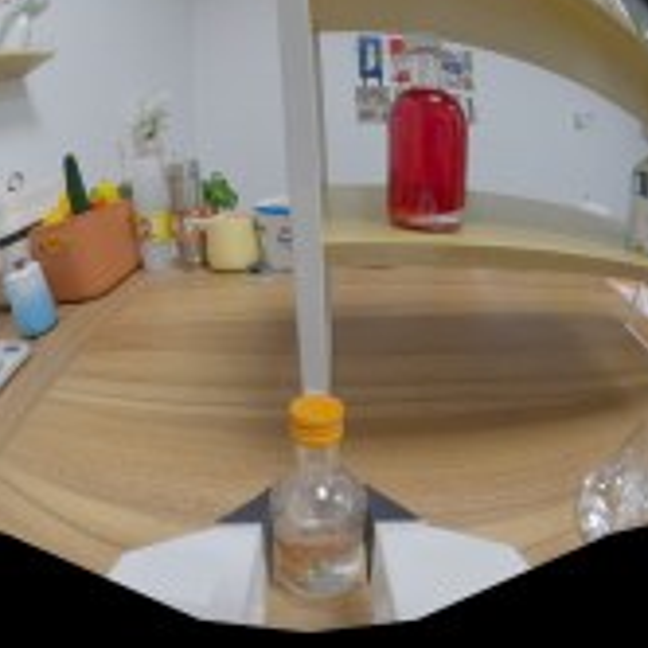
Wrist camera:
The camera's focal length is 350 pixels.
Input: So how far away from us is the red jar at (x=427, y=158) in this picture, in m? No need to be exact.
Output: Looking through the camera, the red jar at (x=427, y=158) is about 0.13 meters away.
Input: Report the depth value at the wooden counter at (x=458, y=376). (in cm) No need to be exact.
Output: Along the camera's viewing axis, the wooden counter at (x=458, y=376) is 30 centimeters out.
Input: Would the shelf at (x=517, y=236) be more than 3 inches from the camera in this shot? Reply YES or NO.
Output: YES
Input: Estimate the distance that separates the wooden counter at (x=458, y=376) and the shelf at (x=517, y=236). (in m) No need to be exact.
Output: The direct distance between the wooden counter at (x=458, y=376) and the shelf at (x=517, y=236) works out to 0.18 meters.
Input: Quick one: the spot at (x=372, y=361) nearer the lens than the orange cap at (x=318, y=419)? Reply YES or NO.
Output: NO
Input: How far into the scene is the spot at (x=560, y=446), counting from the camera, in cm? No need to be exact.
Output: The distance between the lens and the spot at (x=560, y=446) is 21 centimeters.
